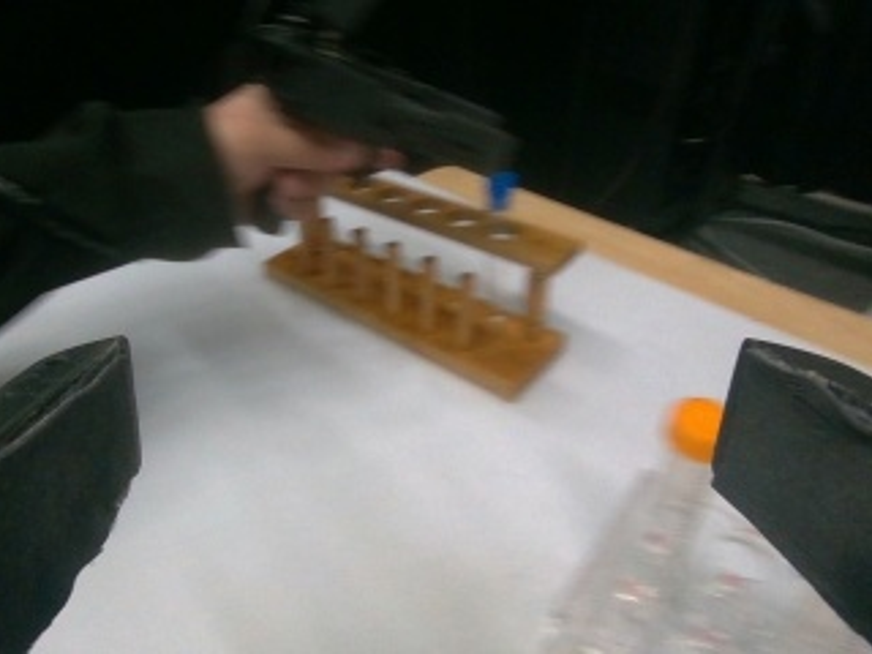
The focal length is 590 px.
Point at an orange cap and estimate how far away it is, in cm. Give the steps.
Position in the image: (696, 415)
Opposite edges: (687, 456), (701, 397)
Span in the image = √((701 - 687)² + (456 - 397)²) = 61 px
Actual span ≈ 2.0 cm
Distance = focal length · actual span / span in the image = 590 · 2.0 / 61 = 19.3 cm
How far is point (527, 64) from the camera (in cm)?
140.0
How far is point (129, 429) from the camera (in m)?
0.085
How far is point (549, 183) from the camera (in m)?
1.549
